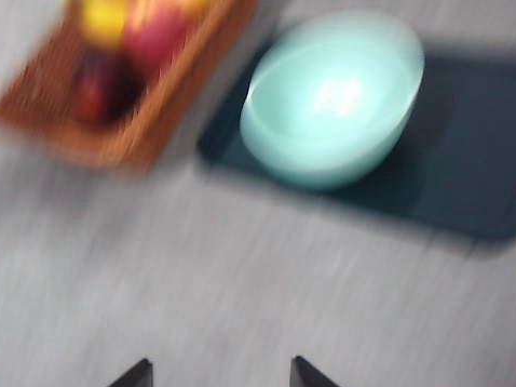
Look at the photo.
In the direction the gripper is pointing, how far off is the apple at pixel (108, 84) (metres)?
Still 0.386 metres.
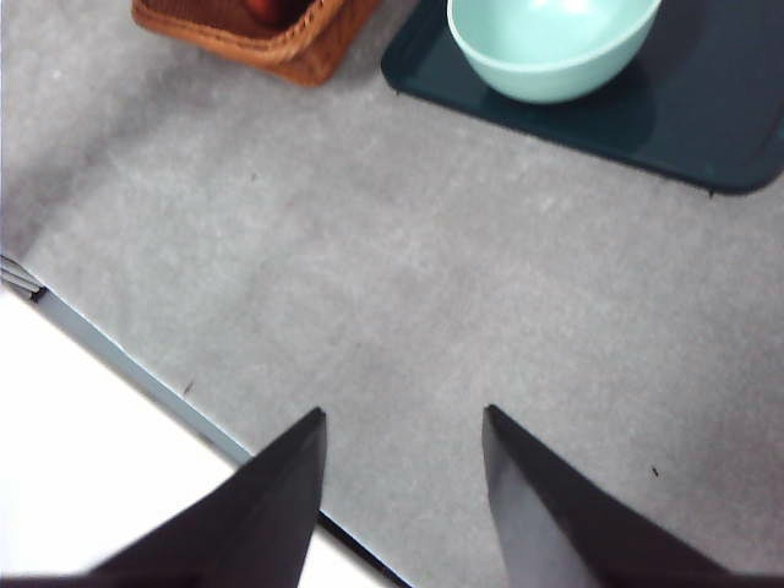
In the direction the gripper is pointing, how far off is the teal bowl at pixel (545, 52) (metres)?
Still 0.295 metres.
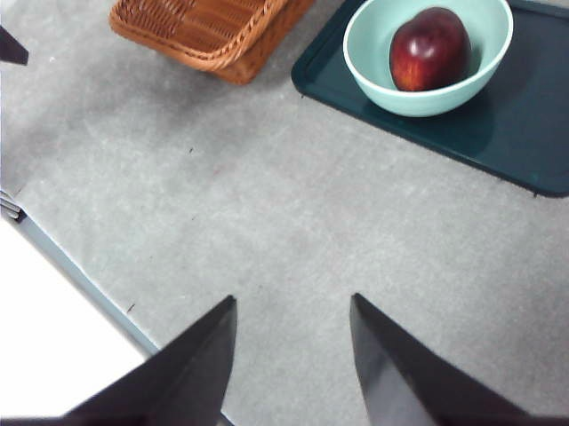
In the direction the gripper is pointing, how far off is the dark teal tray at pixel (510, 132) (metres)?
Still 0.204 metres.
